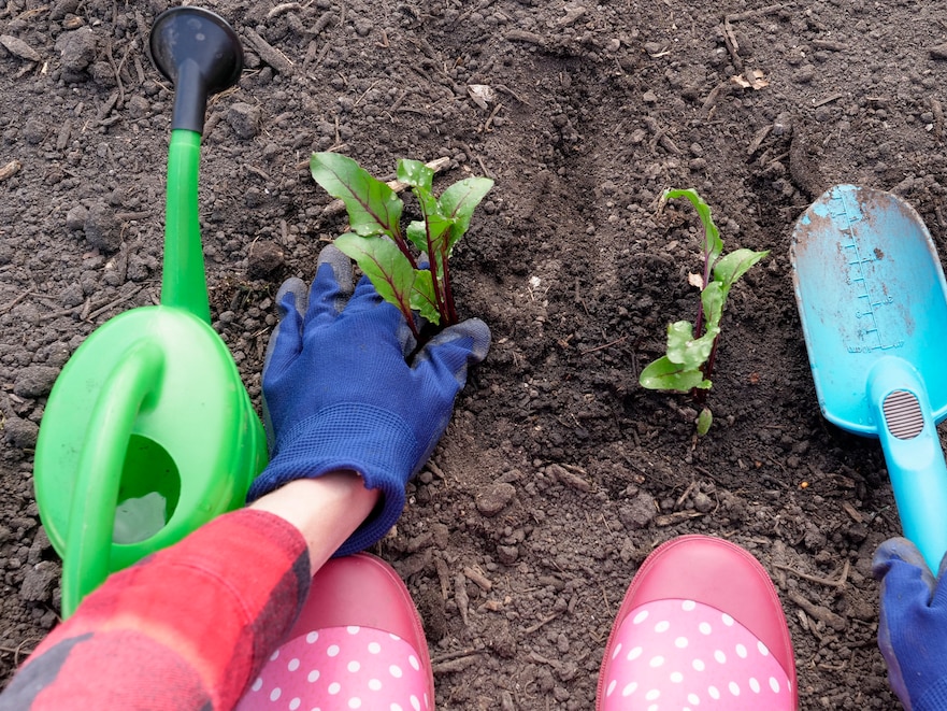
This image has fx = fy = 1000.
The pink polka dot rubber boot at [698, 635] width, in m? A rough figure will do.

0.11

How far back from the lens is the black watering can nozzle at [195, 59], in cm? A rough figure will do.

61

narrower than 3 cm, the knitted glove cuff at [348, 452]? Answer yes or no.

No

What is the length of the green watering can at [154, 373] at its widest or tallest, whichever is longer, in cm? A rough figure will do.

33

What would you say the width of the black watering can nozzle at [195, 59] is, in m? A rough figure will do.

0.05

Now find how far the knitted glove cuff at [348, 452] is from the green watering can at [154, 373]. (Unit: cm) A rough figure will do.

11

